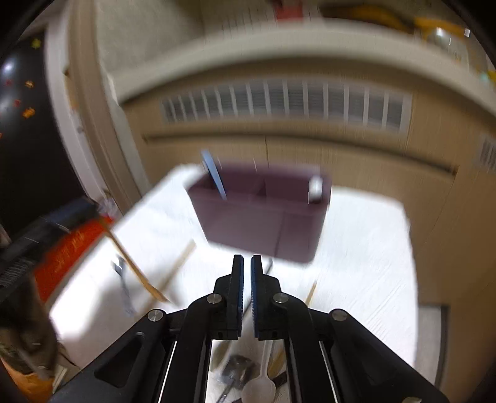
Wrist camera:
Prompt: Drag the white cloth at (362, 267) horizontally toward the nearest side edge of the frame. Which of its sides is at the front, left or right?
Response: Right

Prompt: If the image were cropped to keep only x < width / 2, would the part of the white cloth at (362, 267) be cut out?
Response: Yes

